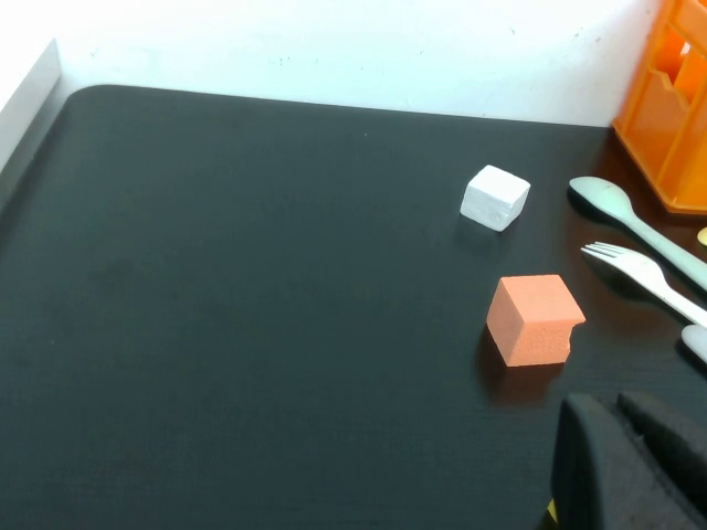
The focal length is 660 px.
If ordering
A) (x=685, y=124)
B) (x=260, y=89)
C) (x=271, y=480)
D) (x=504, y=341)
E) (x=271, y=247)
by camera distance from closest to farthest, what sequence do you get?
(x=271, y=480)
(x=504, y=341)
(x=271, y=247)
(x=685, y=124)
(x=260, y=89)

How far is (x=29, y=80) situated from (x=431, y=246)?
13.23 inches

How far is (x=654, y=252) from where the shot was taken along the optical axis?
480mm

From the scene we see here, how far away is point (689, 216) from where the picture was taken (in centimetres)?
52.3

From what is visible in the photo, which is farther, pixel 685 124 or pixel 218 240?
pixel 685 124

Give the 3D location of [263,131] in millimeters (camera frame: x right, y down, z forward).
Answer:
(-71, -118, 556)

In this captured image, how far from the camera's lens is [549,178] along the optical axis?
546 mm

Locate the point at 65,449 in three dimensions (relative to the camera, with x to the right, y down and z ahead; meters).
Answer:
(-0.130, 0.081, 0.310)

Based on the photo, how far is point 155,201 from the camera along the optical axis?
0.465m

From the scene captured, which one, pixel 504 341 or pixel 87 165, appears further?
pixel 87 165

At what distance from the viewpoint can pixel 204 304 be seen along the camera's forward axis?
0.392 metres

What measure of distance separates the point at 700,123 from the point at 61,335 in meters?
0.447

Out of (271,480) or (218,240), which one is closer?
(271,480)

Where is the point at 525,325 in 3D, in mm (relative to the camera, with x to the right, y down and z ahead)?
(94, 27, 356)

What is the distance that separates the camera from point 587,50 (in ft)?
1.916

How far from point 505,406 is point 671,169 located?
0.277 m

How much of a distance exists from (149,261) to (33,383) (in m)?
0.107

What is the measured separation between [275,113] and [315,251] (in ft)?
0.635

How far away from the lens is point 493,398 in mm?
360

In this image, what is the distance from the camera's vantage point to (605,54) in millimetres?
587

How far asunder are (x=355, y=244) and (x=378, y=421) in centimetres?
14.7

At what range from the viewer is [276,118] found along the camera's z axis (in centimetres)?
57.4

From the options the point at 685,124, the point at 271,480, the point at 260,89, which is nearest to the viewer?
the point at 271,480
